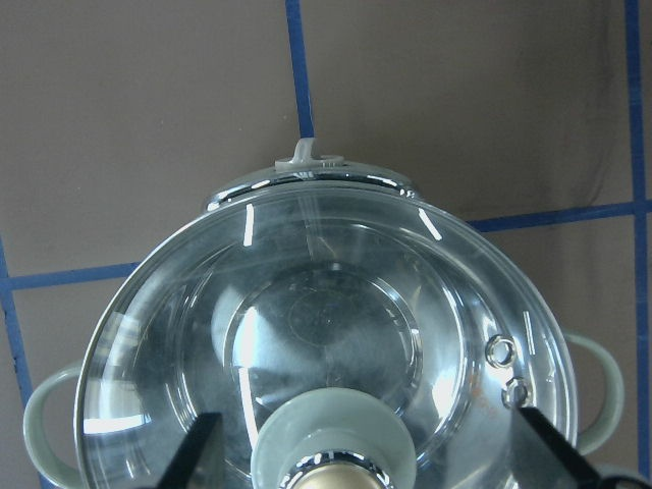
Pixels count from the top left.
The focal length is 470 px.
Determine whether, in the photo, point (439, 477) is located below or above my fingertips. below
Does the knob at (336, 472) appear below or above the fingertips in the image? below
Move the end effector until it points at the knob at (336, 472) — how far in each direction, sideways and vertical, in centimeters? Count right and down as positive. -0.9, +2.3
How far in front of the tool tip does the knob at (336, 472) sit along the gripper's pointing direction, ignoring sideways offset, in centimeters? 0.7
